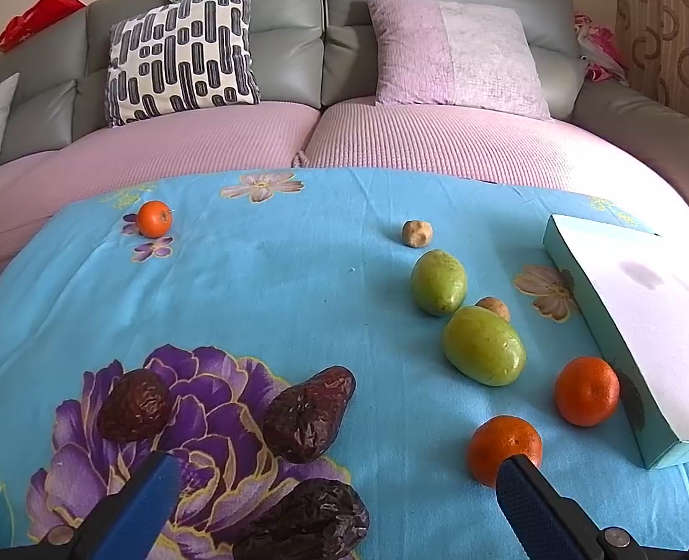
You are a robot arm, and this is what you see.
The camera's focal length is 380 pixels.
The z-distance from the camera to the small brown round fruit near (492,307) is 222 mm.
In camera coordinates, the small tangerine near (154,217) has a depth of 319 mm.
Checking the spot at pixel (400,90) against the grey sofa near (328,30), the one with less depth is the spot at pixel (400,90).
From the camera's viewpoint, the closer of the spot at pixel (70,69) and the spot at pixel (121,432) is the spot at pixel (121,432).
